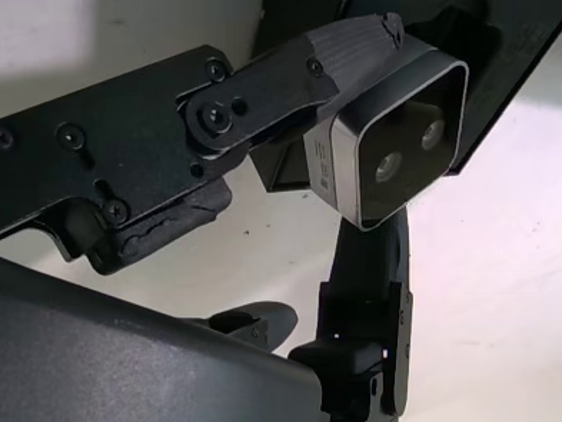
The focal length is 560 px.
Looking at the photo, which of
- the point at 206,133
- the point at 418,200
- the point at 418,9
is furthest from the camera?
the point at 418,200

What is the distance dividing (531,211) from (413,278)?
0.089 m

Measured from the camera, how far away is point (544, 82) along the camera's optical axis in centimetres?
26.6

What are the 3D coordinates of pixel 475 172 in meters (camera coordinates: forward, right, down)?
(0.309, 0.106, -0.021)

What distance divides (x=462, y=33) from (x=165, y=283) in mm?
179

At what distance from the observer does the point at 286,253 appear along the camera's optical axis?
298 millimetres

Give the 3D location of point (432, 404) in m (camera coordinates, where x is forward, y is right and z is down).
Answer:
(0.723, 0.197, 0.252)

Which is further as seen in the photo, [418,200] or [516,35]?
[418,200]

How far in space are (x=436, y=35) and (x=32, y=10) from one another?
114 mm

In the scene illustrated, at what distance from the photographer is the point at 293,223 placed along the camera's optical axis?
278mm

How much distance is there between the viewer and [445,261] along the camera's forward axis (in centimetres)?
38.6

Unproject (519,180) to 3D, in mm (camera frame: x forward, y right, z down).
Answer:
(335, 142, -18)

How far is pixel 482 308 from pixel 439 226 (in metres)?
0.194

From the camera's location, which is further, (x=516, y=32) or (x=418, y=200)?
(x=418, y=200)

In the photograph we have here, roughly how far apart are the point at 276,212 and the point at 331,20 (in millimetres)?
132

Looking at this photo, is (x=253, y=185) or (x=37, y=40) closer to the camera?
(x=37, y=40)

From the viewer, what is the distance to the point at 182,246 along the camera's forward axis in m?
0.258

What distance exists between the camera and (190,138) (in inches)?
3.62

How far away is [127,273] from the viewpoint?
0.848 ft

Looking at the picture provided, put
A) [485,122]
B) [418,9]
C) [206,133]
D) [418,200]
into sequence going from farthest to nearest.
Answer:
1. [418,200]
2. [485,122]
3. [418,9]
4. [206,133]

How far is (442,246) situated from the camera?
14.45 inches

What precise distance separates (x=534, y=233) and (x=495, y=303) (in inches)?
4.62

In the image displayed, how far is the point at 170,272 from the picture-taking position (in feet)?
0.887
